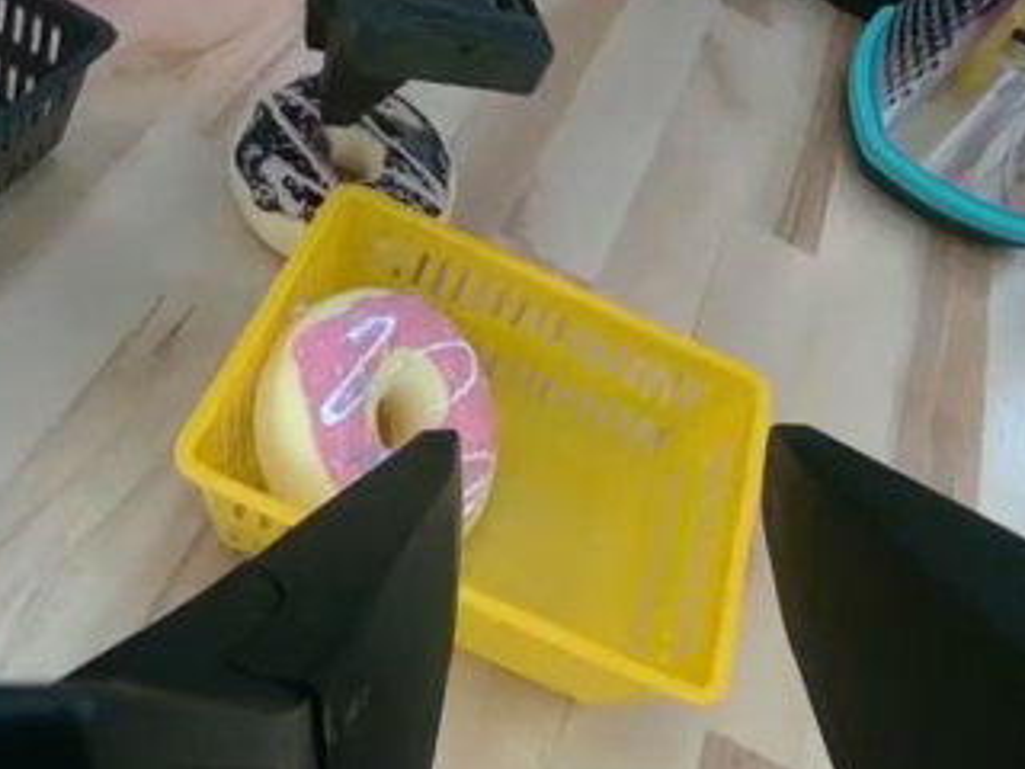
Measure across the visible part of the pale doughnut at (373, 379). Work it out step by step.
Actual size ≈ 7.1 cm
Opposite edges: (256, 388), (495, 416)
Apparent size = √((495 − 256)² + (416 − 388)²) = 241 px
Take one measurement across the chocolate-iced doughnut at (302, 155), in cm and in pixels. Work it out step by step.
Actual size ≈ 7.8 cm
Opposite edges: (231, 181), (433, 132)
Apparent size = √((433 − 231)² + (181 − 132)²) = 208 px
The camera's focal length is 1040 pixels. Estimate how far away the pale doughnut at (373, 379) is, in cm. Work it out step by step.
Distance = focal length × actual size / apparent size = 1040 × 7.1 / 241 = 30.6 cm
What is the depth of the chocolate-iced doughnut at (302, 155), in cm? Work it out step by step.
Distance = focal length × actual size / apparent size = 1040 × 7.8 / 208 = 39.0 cm
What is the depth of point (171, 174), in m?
0.38
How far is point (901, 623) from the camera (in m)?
0.08
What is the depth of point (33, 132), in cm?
33.8
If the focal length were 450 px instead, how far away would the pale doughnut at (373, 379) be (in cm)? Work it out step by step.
Distance = focal length × actual size / apparent size = 450 × 7.1 / 241 = 13.3 cm
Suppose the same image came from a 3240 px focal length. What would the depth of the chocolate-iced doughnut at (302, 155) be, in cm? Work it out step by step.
Distance = focal length × actual size / apparent size = 3240 × 7.8 / 208 = 121.5 cm
